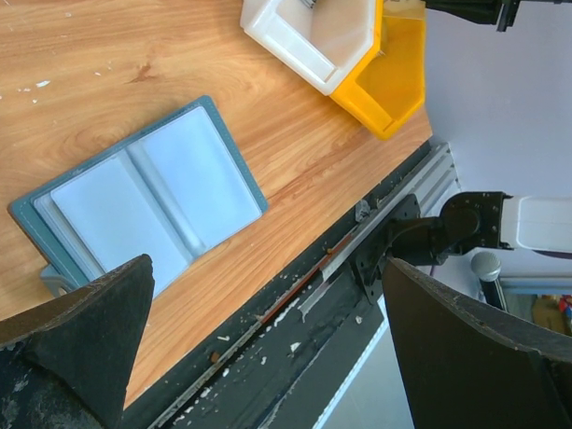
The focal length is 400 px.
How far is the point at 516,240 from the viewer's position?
430mm

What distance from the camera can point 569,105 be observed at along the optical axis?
63.2 cm

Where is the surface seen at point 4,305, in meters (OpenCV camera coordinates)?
(-0.158, 0.051, 0.218)

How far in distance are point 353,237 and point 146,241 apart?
0.934 ft

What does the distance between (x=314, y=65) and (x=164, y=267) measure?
245mm

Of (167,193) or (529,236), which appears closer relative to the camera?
(167,193)

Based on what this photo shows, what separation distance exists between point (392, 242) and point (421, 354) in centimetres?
42.0

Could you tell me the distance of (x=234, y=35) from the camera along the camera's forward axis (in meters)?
0.376

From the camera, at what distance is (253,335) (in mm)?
363

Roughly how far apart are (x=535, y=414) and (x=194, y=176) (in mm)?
259

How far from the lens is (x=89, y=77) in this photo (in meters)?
0.268

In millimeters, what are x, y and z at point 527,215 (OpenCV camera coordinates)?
(252, 2, 427)

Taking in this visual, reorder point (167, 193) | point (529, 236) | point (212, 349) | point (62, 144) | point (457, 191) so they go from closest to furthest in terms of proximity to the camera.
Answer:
point (62, 144) → point (167, 193) → point (212, 349) → point (529, 236) → point (457, 191)

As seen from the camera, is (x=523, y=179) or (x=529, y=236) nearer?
(x=529, y=236)

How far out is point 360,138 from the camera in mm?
527

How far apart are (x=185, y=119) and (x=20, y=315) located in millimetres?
215

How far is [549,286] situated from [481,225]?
42.9cm

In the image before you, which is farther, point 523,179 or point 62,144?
point 523,179

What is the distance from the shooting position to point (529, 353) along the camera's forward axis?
70mm

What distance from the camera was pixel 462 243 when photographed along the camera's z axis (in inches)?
18.47

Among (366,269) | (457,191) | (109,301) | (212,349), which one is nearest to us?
(109,301)

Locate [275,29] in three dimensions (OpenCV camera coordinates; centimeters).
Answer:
(-0.9, -16.4, 35.7)

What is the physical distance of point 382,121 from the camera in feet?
1.612
